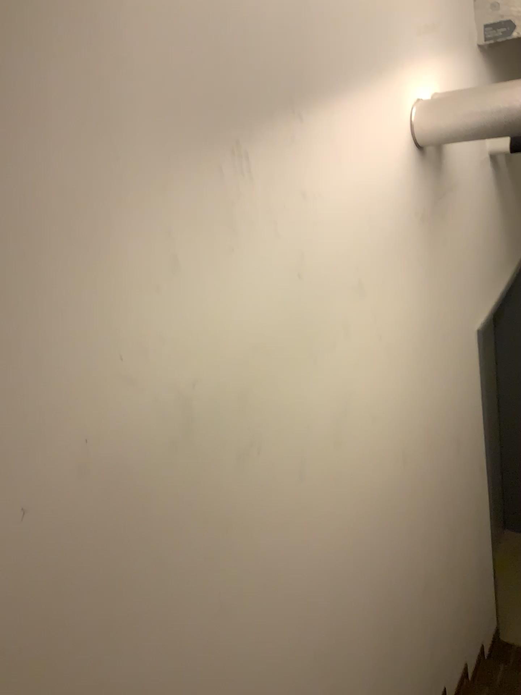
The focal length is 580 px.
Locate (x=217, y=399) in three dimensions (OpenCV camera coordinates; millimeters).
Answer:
(-82, 116, 1131)

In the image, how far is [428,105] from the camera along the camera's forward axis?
187cm

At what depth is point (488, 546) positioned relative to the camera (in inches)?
128

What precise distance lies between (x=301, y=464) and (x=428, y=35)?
149 centimetres

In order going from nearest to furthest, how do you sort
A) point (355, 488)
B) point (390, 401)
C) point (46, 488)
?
1. point (46, 488)
2. point (355, 488)
3. point (390, 401)

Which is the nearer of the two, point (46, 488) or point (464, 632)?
point (46, 488)

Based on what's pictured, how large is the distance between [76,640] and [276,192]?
92 centimetres

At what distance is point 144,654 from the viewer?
39.5 inches

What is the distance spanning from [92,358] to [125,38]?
49 centimetres

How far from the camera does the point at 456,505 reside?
2561 millimetres

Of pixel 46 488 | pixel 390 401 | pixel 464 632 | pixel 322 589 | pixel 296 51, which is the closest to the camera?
pixel 46 488

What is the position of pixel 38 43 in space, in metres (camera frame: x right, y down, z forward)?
(-0.29, -0.39, 0.76)

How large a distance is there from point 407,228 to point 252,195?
86 centimetres

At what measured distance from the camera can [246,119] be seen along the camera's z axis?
115 centimetres

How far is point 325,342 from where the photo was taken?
1.47 meters

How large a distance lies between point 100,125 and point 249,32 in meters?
0.46

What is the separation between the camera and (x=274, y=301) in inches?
50.1

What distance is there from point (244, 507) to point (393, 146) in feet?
3.82

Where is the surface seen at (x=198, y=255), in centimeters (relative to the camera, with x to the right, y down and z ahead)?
(-11, -15, 106)

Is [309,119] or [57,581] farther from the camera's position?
[309,119]

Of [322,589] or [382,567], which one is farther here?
[382,567]

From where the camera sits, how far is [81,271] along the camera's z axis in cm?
85

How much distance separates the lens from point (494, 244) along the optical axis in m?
2.85
